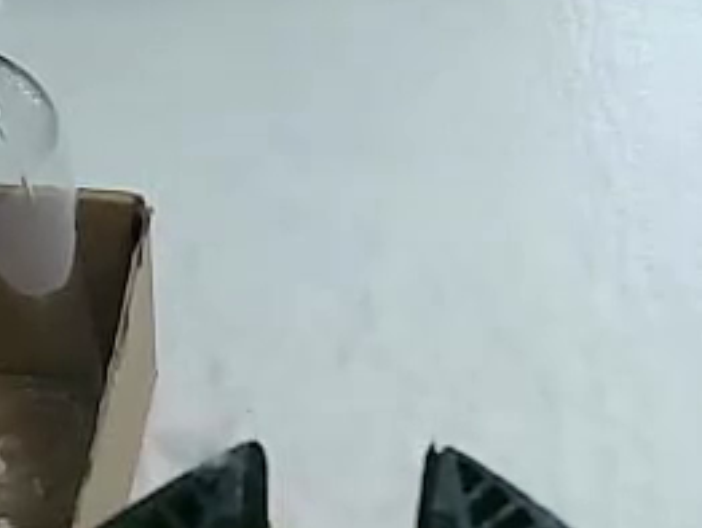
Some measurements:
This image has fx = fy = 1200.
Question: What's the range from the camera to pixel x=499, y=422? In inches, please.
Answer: 13.2 inches.

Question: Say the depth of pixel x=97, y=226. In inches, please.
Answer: 11.5 inches.

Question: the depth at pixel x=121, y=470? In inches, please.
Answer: 11.0 inches.

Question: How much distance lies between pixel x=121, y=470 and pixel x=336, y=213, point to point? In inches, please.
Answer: 6.0 inches.

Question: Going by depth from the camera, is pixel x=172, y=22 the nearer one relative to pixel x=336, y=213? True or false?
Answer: False.

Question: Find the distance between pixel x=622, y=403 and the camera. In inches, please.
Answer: 13.6 inches.

